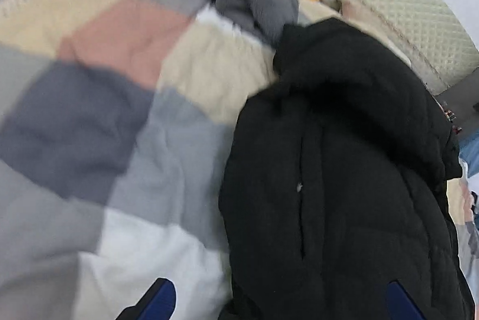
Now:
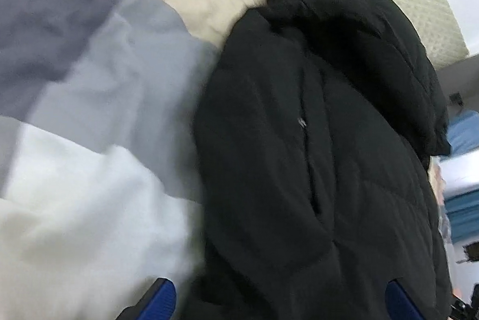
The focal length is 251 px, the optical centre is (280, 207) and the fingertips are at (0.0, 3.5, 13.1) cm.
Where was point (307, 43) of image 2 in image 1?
[308, 105]
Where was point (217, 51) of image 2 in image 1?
[232, 133]
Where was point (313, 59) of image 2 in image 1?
[315, 119]
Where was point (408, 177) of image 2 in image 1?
[401, 212]
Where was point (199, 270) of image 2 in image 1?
[229, 296]
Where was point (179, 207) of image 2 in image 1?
[215, 256]
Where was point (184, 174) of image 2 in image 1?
[217, 234]
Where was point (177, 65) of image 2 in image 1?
[204, 151]
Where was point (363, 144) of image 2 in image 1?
[355, 193]
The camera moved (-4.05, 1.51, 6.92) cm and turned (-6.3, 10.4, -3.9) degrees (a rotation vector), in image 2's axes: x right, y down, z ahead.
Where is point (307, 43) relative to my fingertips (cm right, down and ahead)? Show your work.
Same point in image 1: (308, 105)
Lens distortion: too large to triangulate
Depth ≈ 25.2 cm
Right of the camera ≈ 3.3 cm
Down from the camera ≈ -19.7 cm
From the fingertips = (right, down, depth) − fingertips = (3.3, -19.7, 25.2) − (0.0, 3.5, 13.1) = (3.3, -23.2, 12.1) cm
Would the fingertips close on that exact spot? no
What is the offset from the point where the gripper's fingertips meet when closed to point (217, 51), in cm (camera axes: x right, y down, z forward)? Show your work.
Same point in image 1: (232, 133)
Lens distortion: too large to triangulate
Depth ≈ 19.2 cm
Right of the camera ≈ -5.8 cm
Down from the camera ≈ -14.3 cm
From the fingertips = (right, down, depth) − fingertips = (-5.8, -14.3, 19.2) − (0.0, 3.5, 13.1) = (-5.8, -17.8, 6.1) cm
Would the fingertips close on that exact spot? no
